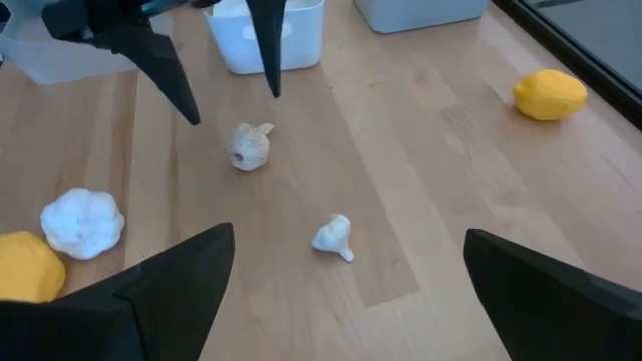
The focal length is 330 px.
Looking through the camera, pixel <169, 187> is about 323 millimetres away.
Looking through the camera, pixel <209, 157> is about 343 millimetres away.
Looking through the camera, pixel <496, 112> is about 369 millimetres away.
